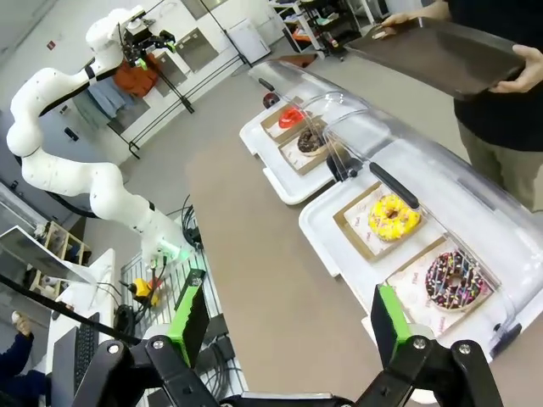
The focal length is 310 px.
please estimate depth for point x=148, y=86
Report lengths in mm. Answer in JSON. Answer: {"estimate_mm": 3701}
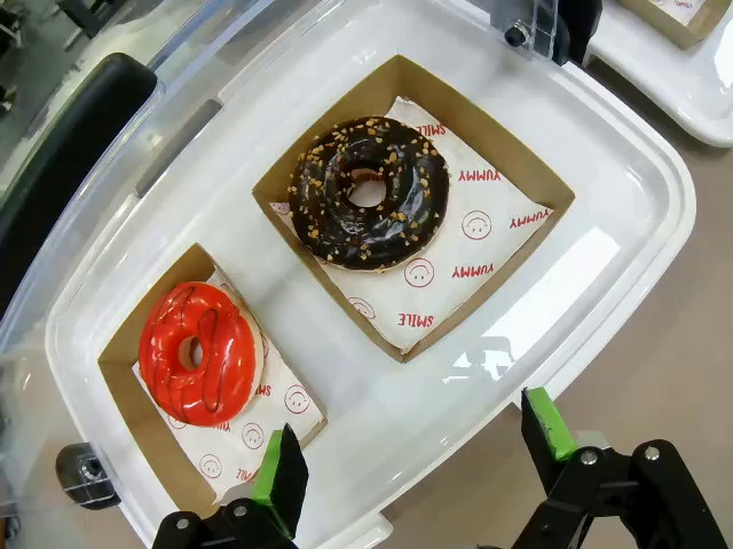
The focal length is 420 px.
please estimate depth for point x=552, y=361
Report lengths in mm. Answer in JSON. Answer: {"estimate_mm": 203}
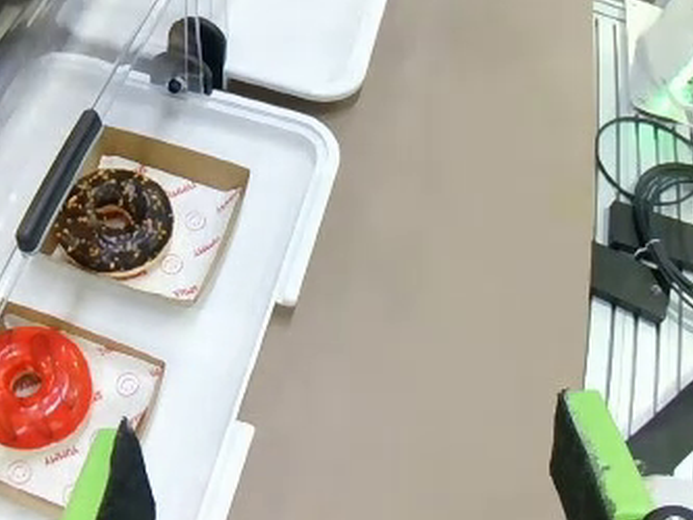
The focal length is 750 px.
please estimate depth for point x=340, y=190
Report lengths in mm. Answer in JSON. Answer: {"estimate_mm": 654}
